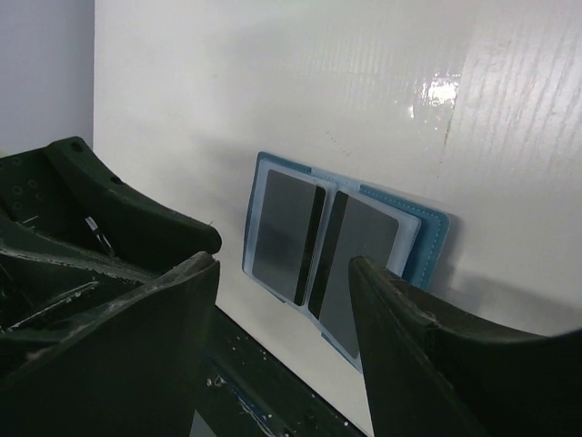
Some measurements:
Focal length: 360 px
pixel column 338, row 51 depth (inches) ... 8.6
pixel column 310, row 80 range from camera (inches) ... 9.4
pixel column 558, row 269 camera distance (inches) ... 5.8
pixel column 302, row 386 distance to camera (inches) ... 10.5
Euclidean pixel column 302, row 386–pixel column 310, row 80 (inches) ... 8.6
